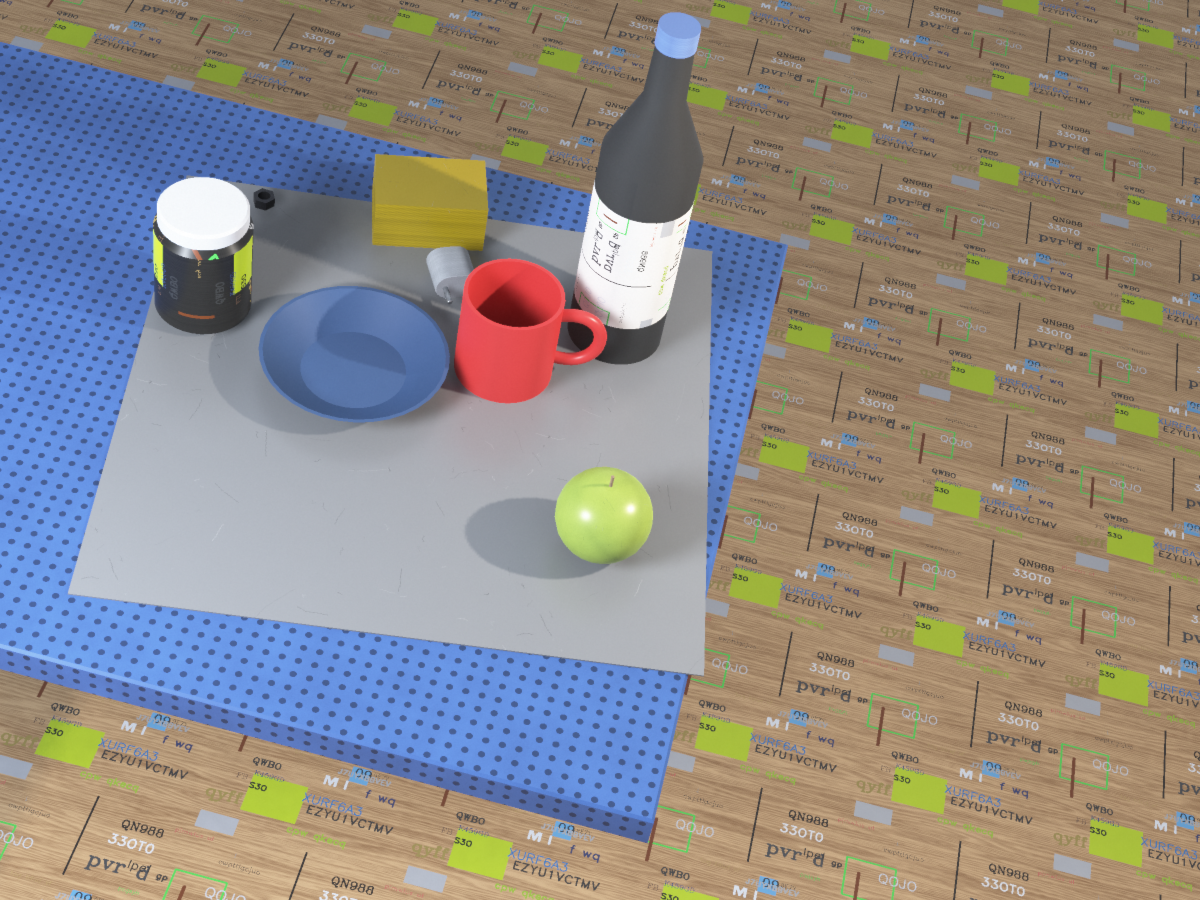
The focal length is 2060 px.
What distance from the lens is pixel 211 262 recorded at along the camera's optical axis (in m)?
1.524

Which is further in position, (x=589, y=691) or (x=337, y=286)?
(x=337, y=286)

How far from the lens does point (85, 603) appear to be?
1.405 meters

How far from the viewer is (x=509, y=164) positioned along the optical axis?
2908 mm

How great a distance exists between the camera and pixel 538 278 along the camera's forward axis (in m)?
1.581

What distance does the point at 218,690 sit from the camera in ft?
4.508

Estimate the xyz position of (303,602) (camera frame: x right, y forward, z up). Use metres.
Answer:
(-0.206, 1.431, -0.106)

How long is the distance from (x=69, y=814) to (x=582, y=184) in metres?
1.199

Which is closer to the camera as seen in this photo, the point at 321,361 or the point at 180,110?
the point at 321,361

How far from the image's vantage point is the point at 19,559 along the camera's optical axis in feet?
4.663

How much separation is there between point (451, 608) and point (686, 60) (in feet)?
1.369

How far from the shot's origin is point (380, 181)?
1666mm

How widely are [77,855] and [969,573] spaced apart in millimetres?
1104

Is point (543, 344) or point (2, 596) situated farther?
point (543, 344)

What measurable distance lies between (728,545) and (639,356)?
0.896 meters

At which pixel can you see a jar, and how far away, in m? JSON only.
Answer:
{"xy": [203, 255], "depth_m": 1.521}

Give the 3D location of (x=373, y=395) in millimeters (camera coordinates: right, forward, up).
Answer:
(-172, 1564, 41)

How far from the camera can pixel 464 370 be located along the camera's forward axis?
1579 mm

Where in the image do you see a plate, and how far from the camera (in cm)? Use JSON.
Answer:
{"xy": [354, 354], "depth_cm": 159.0}
